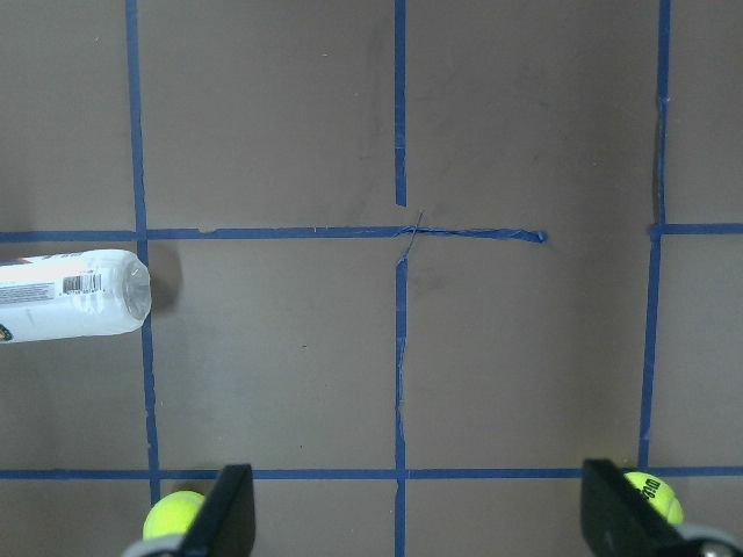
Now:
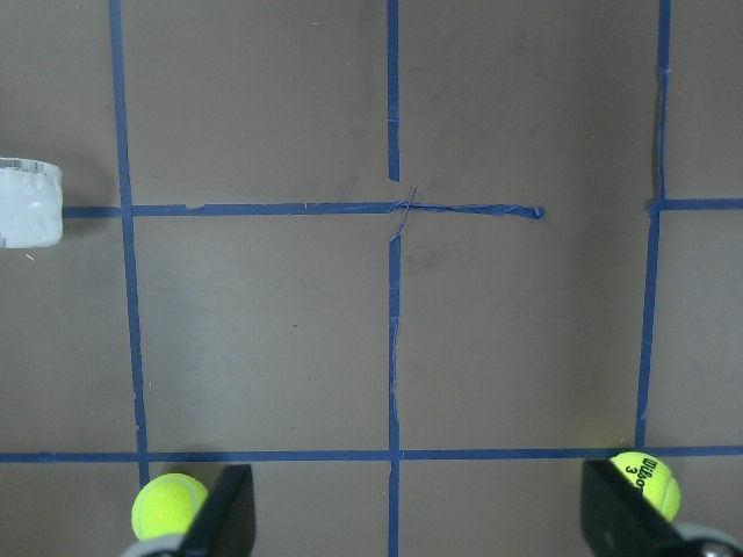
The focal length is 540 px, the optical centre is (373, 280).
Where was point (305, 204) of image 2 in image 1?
[315, 228]
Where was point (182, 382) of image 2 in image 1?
[193, 401]
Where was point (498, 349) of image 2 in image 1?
[503, 370]
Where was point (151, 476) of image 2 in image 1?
[162, 493]
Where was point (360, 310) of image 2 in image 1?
[367, 331]
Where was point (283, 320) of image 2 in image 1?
[292, 341]
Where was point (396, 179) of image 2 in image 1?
[403, 204]
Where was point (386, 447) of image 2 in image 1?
[392, 466]
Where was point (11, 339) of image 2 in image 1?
[27, 358]
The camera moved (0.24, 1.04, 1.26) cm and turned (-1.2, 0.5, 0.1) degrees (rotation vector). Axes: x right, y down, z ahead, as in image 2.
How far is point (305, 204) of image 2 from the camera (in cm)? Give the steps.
In image 1: (315, 228)
Lens distortion: small
Without the rotation = (315, 228) rotated by (1.2, -0.5, -0.1) degrees = (310, 217)
Parallax in y = 217 − 204 = 13 px
Pixels from centre = 217 − 280 = -63 px
Depth = (focal length × move down − pixels from centre × move ahead) / parallax = (540 × 1.04 − (-63) × 1.26) / 13 = (561.6 − (-79.38)) / 13 = 640.98 / 13 = 49.3 cm
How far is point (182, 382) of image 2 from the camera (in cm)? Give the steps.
In image 1: (193, 401)
Lens distortion: small
Without the rotation = (193, 401) rotated by (1.2, -0.5, -0.1) degrees = (189, 390)
Parallax in y = 390 − 382 = 8 px, too small to triangulate
Estimated depth ≈ 51.9 cm
